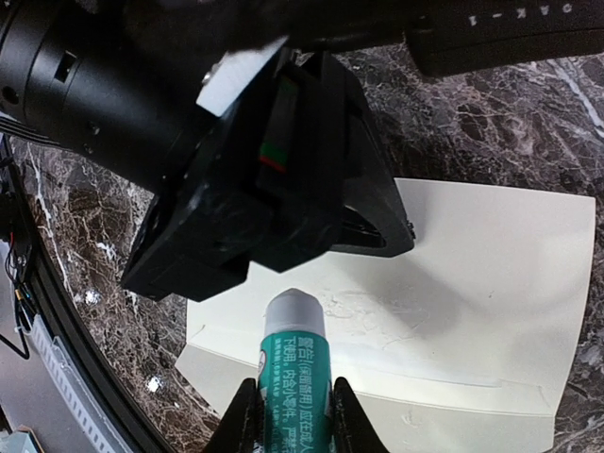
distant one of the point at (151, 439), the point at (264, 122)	The point at (151, 439)
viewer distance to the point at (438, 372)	5 inches
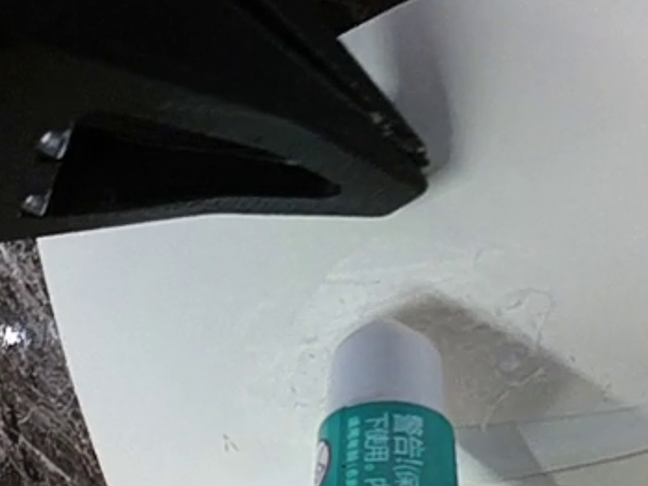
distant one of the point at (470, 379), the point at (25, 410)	The point at (25, 410)
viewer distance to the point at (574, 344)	4 inches
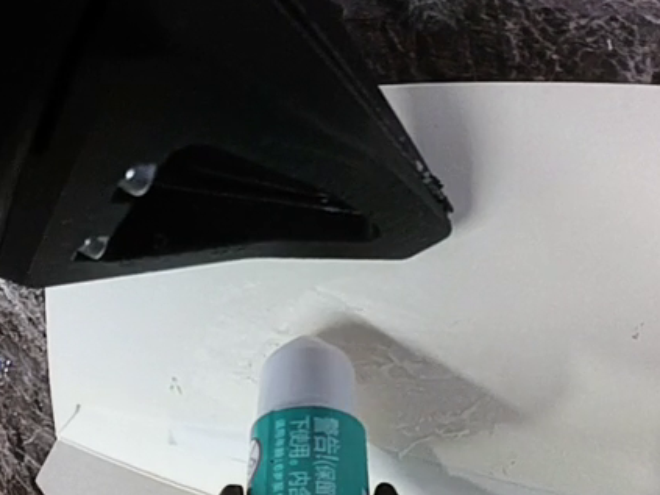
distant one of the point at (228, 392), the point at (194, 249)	The point at (228, 392)
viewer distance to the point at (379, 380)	5 inches
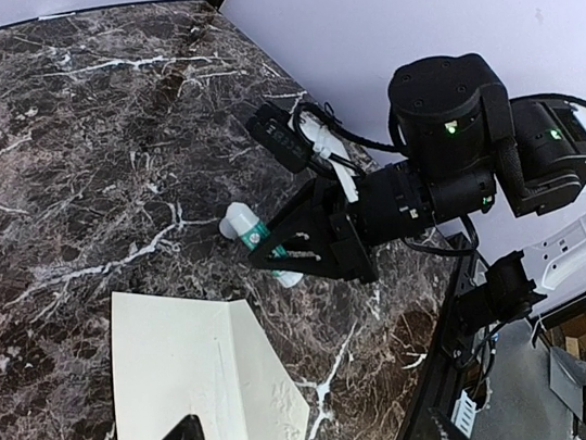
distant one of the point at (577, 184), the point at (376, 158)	The point at (376, 158)
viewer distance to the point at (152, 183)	14 inches
